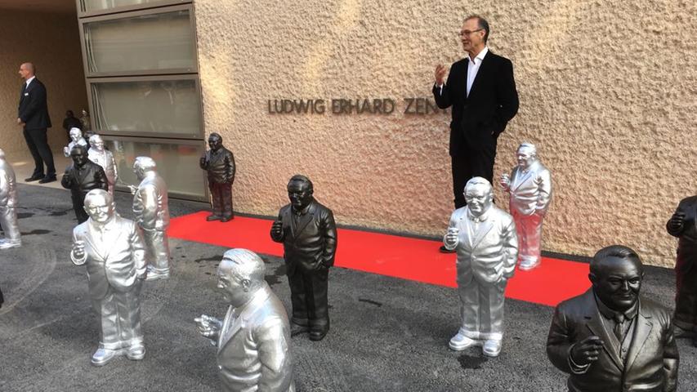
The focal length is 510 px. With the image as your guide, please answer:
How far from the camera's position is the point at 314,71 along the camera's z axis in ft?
21.9

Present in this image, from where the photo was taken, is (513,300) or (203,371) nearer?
(203,371)

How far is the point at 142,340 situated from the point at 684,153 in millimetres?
4921

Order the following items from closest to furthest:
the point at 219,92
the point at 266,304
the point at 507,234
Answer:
the point at 266,304 < the point at 507,234 < the point at 219,92

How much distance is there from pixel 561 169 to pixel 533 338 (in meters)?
2.32

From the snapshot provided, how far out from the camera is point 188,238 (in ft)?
21.1

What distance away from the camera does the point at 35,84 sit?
9500 mm

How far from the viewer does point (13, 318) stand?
4.26 metres

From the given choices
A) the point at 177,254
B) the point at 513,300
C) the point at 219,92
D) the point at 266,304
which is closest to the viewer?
the point at 266,304

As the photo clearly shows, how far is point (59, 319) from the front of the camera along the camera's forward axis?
165 inches

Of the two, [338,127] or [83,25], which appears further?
[83,25]

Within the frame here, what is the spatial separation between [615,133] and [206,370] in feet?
14.0

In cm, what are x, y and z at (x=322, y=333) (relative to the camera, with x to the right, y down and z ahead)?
(-19, 100, 374)

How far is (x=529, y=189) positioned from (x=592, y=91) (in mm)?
1283

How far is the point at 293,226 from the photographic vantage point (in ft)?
11.8

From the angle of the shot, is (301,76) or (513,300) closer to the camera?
(513,300)

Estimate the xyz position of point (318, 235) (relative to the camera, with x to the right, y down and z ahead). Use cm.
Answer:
(-21, 28, 359)

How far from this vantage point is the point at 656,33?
4.71 meters

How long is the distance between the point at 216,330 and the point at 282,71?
16.7ft

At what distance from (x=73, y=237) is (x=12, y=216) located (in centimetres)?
334

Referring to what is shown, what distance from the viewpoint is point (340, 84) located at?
649cm

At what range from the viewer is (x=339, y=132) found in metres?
6.61

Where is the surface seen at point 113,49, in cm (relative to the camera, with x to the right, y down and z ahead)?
(-402, -251, 881)
